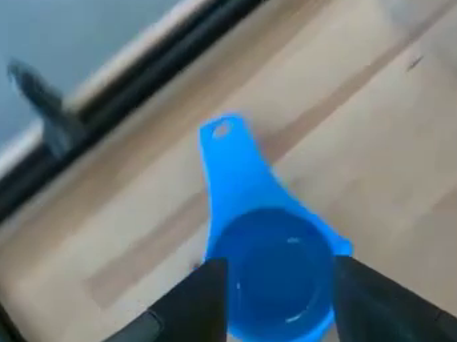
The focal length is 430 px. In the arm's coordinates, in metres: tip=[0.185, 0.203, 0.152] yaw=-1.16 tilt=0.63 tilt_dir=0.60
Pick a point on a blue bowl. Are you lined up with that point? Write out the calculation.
Blue bowl: at (272, 278)
Going straight down, the gripper lands at: (298, 300)
Offset right in the image: about -0.014 m
Offset up in the image: about 0.013 m
Image right, in the arm's axes = (cos(yaw), sin(yaw)) = (cos(-1.16), sin(-1.16)) = (0.399, -0.917)
Image up, in the arm's axes = (-sin(yaw), cos(yaw)) = (0.917, 0.399)
Move = offset right * image right + offset up * image up = -0.014 * (0.399, -0.917) + 0.013 * (0.917, 0.399) = (0.006, 0.018) m
Goal = tip + move = (0.185, 0.203) + (0.006, 0.018) = (0.191, 0.221) m
Length of the move = sqrt(0.006^2 + 0.018^2) = 0.019 m
Lined up (within 0.02 m)? 0.019 < 0.02, so yes
